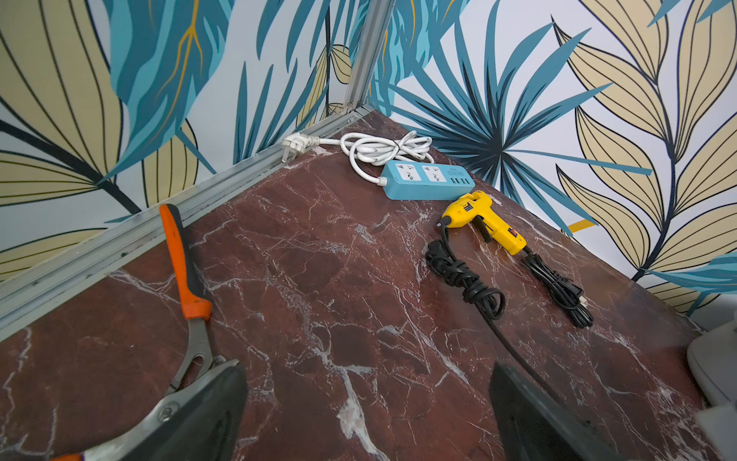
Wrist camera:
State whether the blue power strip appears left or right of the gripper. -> right
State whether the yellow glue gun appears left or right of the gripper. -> right
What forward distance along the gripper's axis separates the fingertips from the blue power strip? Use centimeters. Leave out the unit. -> 30.6
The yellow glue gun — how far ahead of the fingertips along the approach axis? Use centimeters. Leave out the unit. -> 29.7
